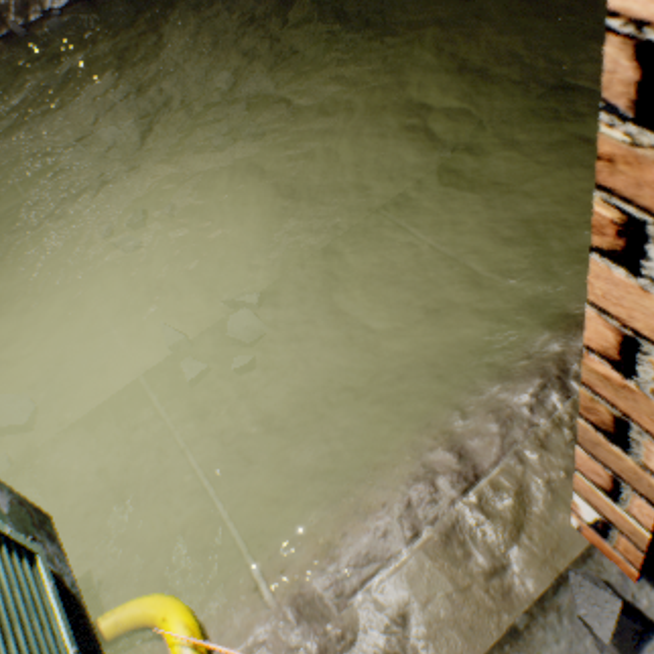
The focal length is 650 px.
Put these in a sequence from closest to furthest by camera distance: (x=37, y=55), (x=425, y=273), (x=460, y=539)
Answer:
(x=460, y=539), (x=425, y=273), (x=37, y=55)

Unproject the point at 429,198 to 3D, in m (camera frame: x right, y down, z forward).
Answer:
(0.47, -0.60, 2.88)

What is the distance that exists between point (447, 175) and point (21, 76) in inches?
119

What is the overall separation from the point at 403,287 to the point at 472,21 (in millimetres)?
2165

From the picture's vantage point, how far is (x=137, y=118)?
3.84 m

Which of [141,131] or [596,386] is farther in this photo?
[141,131]

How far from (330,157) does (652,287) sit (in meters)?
2.82

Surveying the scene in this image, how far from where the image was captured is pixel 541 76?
3382mm

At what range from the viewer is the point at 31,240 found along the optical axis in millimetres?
3629

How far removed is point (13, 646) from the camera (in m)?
1.29

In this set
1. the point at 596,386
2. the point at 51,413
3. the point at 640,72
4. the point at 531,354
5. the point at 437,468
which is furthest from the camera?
the point at 51,413

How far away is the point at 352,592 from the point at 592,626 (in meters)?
0.54

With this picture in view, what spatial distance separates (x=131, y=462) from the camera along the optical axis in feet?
7.98

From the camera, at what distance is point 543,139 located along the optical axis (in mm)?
2922

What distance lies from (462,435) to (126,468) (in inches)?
49.1

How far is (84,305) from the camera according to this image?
3.21 meters

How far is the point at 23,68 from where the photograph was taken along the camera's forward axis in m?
4.22

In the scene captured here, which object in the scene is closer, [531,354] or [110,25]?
[531,354]

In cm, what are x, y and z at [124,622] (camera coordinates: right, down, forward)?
(-52, 76, 184)

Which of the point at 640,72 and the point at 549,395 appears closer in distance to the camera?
the point at 640,72

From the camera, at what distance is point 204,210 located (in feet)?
11.3

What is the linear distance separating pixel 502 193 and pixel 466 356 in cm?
97

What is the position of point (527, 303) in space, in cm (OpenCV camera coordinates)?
(69, -9, 221)
